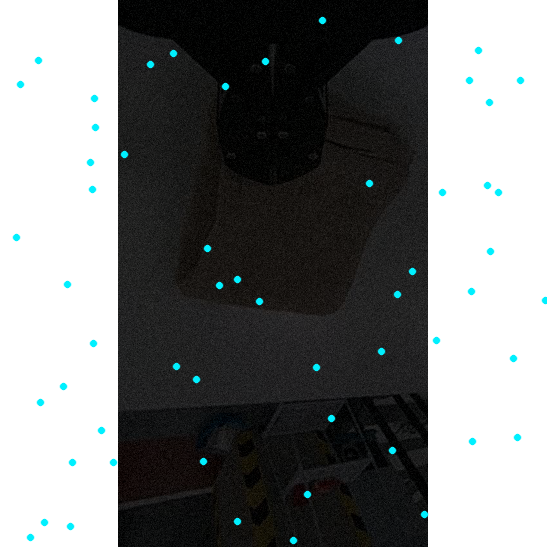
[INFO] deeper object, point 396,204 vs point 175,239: point 396,204
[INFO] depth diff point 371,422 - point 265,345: 2143mm
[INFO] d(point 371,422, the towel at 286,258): 2757mm
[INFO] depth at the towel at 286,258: 277mm
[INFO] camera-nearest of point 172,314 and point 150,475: point 172,314
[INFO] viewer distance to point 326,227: 268mm
